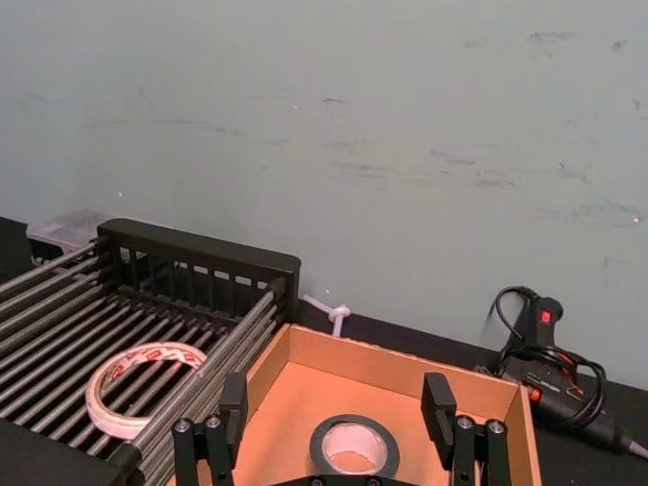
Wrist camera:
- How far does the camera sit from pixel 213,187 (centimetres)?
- 50.5 centimetres
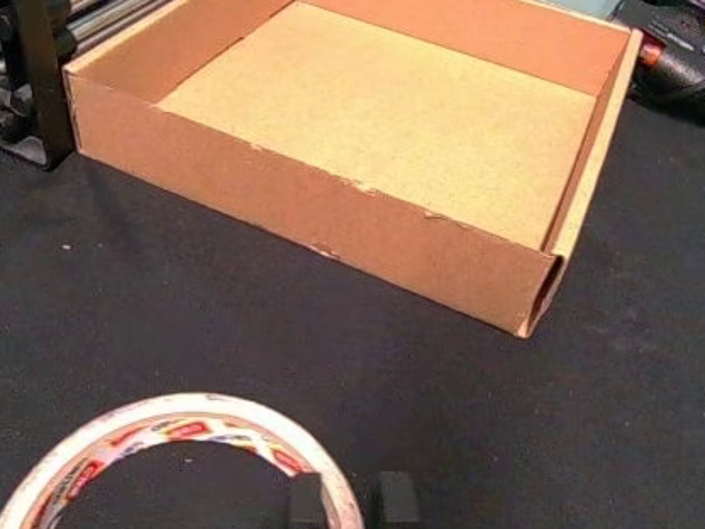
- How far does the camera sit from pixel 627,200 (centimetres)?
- 30.6 centimetres
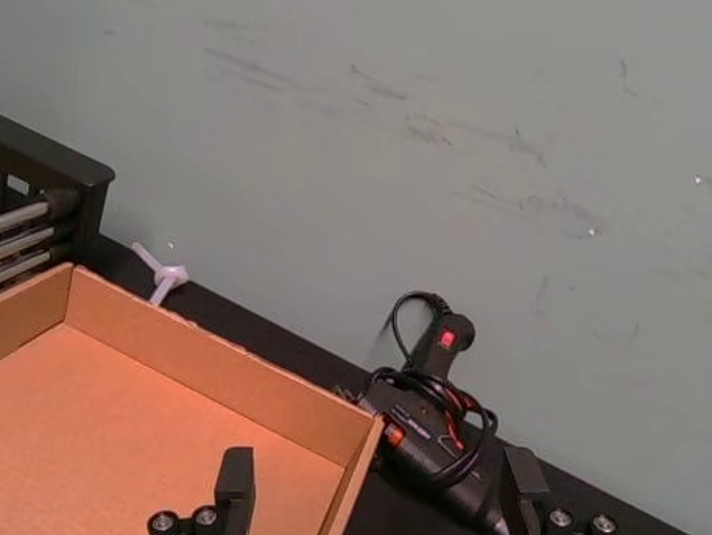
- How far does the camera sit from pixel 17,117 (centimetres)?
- 47.2 centimetres
